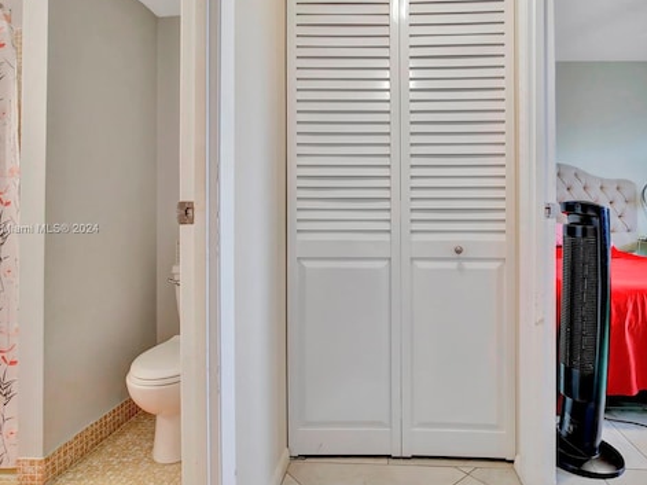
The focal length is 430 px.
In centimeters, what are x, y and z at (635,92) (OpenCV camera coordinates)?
(291, -139, 376)

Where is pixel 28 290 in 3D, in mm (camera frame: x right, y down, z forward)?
(-1174, 190, 1865)

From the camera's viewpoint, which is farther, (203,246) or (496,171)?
(496,171)

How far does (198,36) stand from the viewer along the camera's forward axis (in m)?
1.13

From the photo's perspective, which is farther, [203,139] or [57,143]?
[57,143]

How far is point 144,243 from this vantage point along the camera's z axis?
8.31 ft

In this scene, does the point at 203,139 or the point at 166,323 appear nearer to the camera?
the point at 203,139

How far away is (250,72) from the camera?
145cm

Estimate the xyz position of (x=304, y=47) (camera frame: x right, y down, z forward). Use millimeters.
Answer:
(-79, -850, 1882)

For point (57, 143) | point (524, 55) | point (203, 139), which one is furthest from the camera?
point (57, 143)

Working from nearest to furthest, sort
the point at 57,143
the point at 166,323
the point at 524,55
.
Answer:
1. the point at 524,55
2. the point at 57,143
3. the point at 166,323

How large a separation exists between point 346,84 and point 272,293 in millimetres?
943

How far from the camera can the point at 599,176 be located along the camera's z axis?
380cm

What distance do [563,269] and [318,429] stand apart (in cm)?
128

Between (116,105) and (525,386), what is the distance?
231 cm

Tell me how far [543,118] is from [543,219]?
0.38m

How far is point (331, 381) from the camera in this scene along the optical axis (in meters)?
1.92

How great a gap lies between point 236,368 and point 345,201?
87cm

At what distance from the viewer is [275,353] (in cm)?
178

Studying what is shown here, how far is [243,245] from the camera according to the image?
1.40 meters

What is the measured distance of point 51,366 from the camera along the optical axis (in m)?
1.92

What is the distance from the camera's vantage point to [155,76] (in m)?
2.58

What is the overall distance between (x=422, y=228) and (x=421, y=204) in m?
0.11
